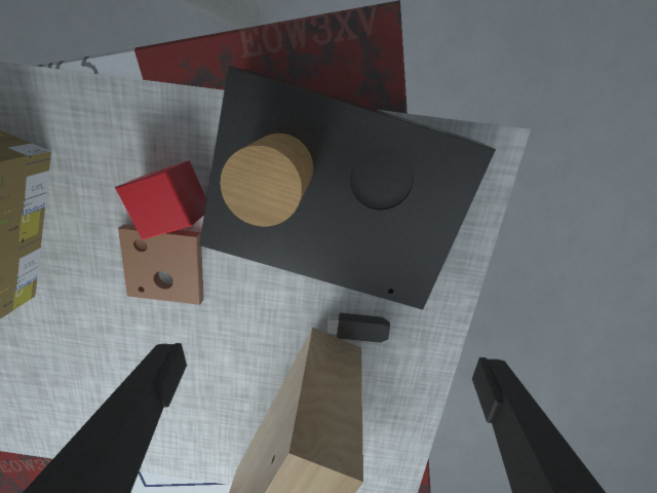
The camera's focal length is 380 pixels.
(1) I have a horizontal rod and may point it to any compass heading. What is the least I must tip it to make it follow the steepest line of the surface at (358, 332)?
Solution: about 0 deg
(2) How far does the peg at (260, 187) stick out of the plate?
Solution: about 5.1 cm
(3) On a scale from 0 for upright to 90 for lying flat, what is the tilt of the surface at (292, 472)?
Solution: about 90 deg
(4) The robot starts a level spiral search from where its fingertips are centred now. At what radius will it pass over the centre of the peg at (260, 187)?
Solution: about 4.8 cm
